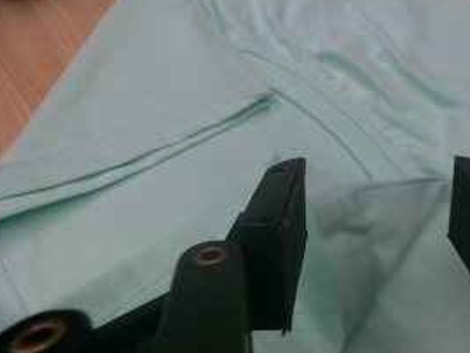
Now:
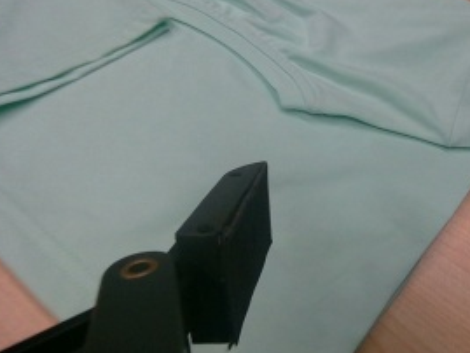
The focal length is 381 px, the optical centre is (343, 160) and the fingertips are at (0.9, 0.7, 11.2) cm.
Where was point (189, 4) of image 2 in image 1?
[297, 73]
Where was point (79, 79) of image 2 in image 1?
[153, 167]
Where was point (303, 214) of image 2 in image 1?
out of view
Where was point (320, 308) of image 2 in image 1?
out of view
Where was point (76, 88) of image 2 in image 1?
[147, 178]
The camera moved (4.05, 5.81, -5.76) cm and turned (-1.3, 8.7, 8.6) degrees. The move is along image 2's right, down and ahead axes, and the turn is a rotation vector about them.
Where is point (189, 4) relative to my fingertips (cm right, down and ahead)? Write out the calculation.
Same point in image 1: (297, 73)
Lens distortion: small
Corrected for the turn = (297, 73) rotated by (1.3, -8.7, -8.6) degrees = (223, 73)
Disparity in y = 73 − 4 = 69 px
Pixels from centre = 73 − 160 = -87 px
Depth = (focal length × move down − pixels from centre × move ahead) ÷ disparity = (381 × 5.81 − (-87) × (-5.76)) ÷ 69 = (2213.61 − 501.12) ÷ 69 = 1712.49 ÷ 69 = 24.8 cm
Right of the camera = (x − centre x) × depth ÷ focal length = (189 − 343) × 24.8 ÷ 381 = -10.0 cm
Down from the camera = (y − centre y) × depth ÷ focal length = (4 − 160) × 24.8 ÷ 381 = -10.2 cm
From the fingertips = (right, down, depth) − fingertips = (-10.0, -10.2, 24.8) − (0.9, 0.7, 11.2) = (-10.9, -10.9, 13.6) cm
Is that point where the fingertips would close? no
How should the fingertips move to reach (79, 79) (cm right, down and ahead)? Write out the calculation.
Same point in image 1: (153, 167)
Lens distortion: small
Corrected for the turn = (153, 167) rotated by (1.3, -8.7, -8.6) degrees = (78, 194)
Disparity in y = 194 − 79 = 115 px
Pixels from centre = 194 − 160 = 34 px
Depth = (focal length × move down − pixels from centre × move ahead) ÷ disparity = (381 × 5.81 − 34 × (-5.76)) ÷ 115 = (2213.61 − (-195.84)) ÷ 115 = 2409.45 ÷ 115 = 21.0 cm
Right of the camera ≈ -14.7 cm
Down from the camera ≈ -4.5 cm
From the fingertips = (right, down, depth) − fingertips = (-14.7, -4.5, 21.0) − (0.9, 0.7, 11.2) = (-15.6, -5.2, 9.8) cm
Is that point where the fingertips would close? no
